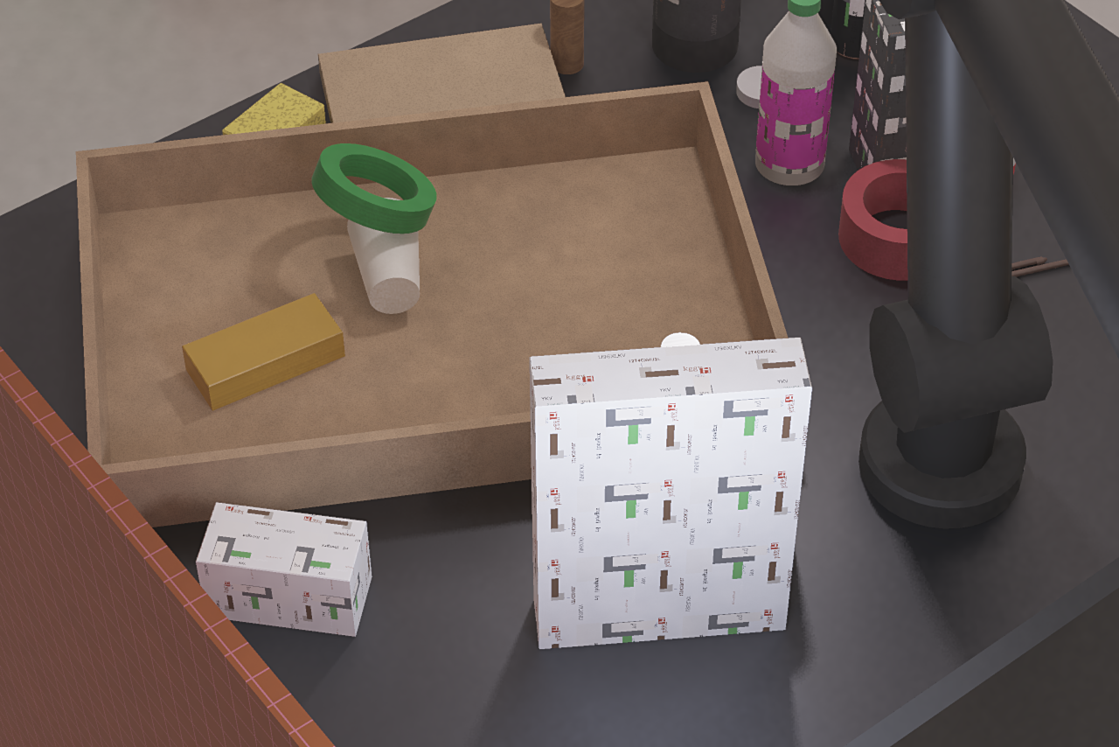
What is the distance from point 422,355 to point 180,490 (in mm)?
274

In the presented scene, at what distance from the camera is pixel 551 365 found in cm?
176.6

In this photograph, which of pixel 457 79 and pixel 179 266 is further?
pixel 457 79

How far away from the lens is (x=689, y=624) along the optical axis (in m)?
1.948

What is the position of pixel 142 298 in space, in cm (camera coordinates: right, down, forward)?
(-38.2, -6.9, 222.0)

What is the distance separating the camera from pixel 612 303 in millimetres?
2213

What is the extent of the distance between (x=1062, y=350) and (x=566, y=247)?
466 millimetres

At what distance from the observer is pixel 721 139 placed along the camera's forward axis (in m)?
2.257

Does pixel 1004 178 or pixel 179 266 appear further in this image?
pixel 179 266

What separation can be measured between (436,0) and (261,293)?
5.607 feet

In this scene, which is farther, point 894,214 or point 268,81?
point 268,81

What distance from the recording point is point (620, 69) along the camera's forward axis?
2.440 meters

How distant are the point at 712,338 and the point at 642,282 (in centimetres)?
9.5

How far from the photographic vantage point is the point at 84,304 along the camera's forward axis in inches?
83.25

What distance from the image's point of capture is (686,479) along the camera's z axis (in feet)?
5.951

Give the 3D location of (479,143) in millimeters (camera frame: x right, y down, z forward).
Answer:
(-76, -220, 2309)

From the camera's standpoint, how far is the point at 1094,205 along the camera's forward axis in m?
1.590
